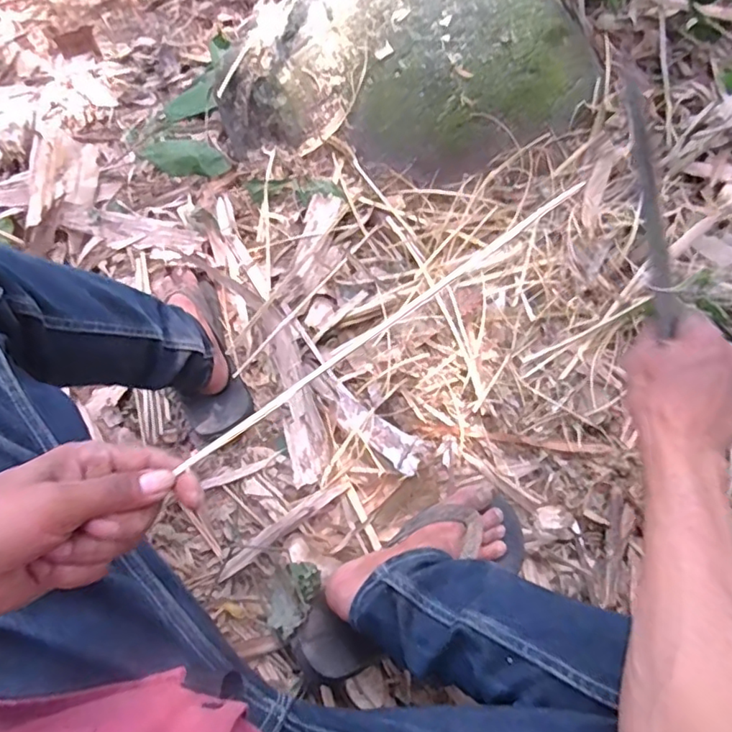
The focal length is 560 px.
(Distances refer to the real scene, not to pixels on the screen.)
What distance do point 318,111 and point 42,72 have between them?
3.012 feet

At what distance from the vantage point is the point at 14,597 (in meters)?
0.270

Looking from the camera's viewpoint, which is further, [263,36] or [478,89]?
[263,36]

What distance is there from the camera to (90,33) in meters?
1.363

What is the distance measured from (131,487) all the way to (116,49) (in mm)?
1420

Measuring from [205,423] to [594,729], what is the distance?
0.520 m

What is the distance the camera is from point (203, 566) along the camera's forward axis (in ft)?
2.071

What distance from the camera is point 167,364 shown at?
593 mm

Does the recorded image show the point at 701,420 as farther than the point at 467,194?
No

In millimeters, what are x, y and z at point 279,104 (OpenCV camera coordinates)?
(-124, -375, 802)

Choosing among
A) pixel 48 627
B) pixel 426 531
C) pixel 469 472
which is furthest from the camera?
pixel 469 472

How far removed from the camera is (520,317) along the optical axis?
0.699 metres

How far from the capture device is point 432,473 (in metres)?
0.631

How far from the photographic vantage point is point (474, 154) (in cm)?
75.1

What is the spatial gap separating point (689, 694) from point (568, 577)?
13.12 inches

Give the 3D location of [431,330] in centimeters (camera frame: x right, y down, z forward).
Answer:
(8.2, -4.5, 70.0)

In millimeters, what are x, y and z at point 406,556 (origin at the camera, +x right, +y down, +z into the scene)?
(37, 172, 507)

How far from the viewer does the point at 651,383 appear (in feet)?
1.249

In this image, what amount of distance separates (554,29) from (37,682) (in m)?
0.893

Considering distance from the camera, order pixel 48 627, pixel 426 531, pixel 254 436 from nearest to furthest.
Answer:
pixel 48 627 < pixel 426 531 < pixel 254 436

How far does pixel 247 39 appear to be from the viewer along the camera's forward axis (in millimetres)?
833

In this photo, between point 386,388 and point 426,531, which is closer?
point 426,531

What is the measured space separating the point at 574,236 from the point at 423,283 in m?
0.212
